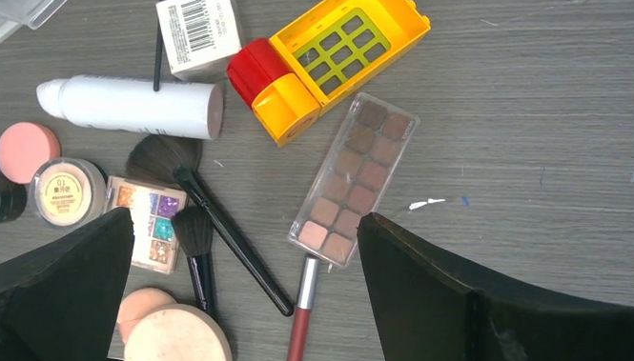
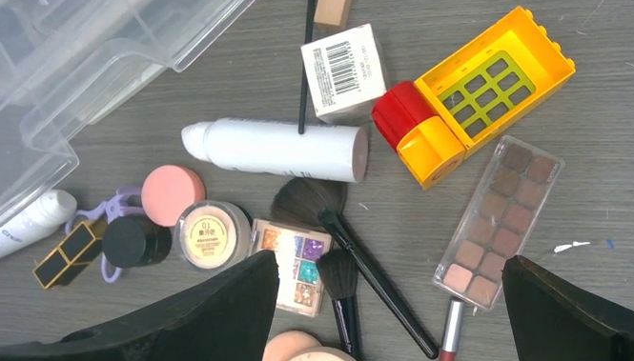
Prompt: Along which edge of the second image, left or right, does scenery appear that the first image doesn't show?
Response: Left

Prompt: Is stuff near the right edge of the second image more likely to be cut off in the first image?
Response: No

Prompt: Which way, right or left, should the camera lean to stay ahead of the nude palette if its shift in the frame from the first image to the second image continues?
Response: Right

